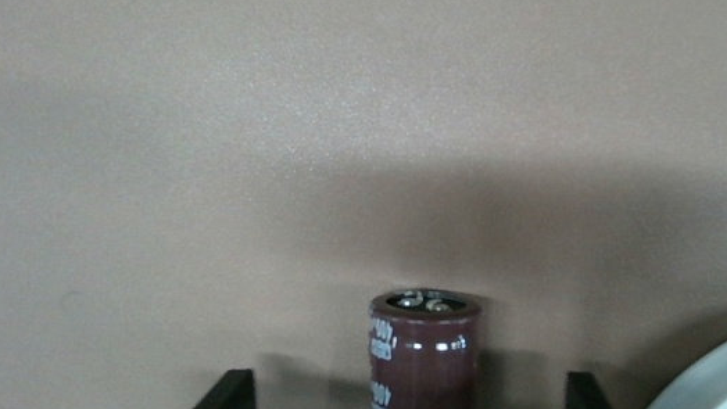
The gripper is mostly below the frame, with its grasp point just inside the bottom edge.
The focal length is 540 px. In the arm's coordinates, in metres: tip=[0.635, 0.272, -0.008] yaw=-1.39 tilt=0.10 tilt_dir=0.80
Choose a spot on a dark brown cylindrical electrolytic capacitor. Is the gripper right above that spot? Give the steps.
Dark brown cylindrical electrolytic capacitor: at (421, 408)
Going straight down, the gripper lands at: (410, 401)
Gap right in the picture ≈ 0.006 m
Gap up in the picture ≈ 0.009 m
Picture right, in the arm's axes = (cos(yaw), sin(yaw)) = (cos(-1.39), sin(-1.39)) = (0.180, -0.984)
Picture up, in the arm's axes = (-sin(yaw), cos(yaw)) = (0.984, 0.180)
Move = gap right × picture right + gap up × picture up = 0.006 × (0.180, -0.984) + 0.009 × (0.984, 0.180) = (0.010, -0.004) m
Target = tip + move = (0.635, 0.272) + (0.010, -0.004) = (0.645, 0.268) m
Length of the move = √(0.010² + (-0.004)²) = 0.011 m
Lined up (within 0.02 m)? 0.011 < 0.02, so yes
